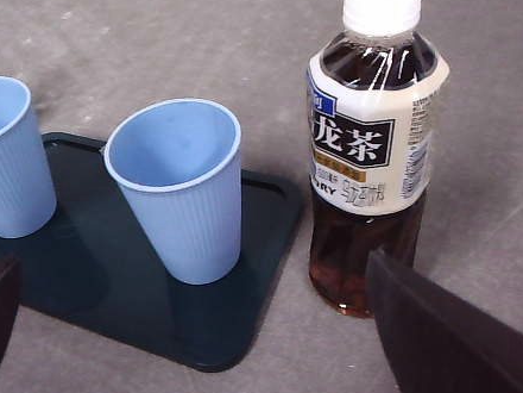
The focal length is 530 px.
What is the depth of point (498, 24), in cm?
53.2
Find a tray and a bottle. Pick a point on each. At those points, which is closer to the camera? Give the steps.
Tray: pixel (95, 275), depth ≈ 38.3 cm
Bottle: pixel (378, 75), depth ≈ 22.4 cm
Depths: 22.4 < 38.3
Answer: bottle
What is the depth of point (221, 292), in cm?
35.7
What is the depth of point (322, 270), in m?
0.328
